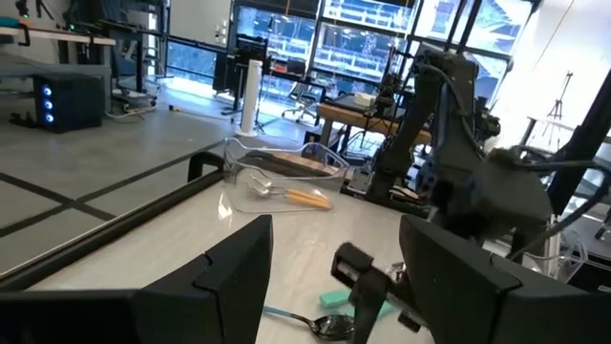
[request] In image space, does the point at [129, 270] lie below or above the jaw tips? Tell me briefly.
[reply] The point at [129, 270] appears below the jaw tips in the image.
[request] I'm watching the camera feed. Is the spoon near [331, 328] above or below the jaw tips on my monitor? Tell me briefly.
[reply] In the 2D image, the spoon near [331, 328] is below the jaw tips.
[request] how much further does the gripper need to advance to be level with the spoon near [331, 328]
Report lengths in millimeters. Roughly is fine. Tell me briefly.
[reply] 188 mm.
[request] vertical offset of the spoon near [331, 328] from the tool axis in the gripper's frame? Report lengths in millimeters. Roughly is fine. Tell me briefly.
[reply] Move 244 mm down.
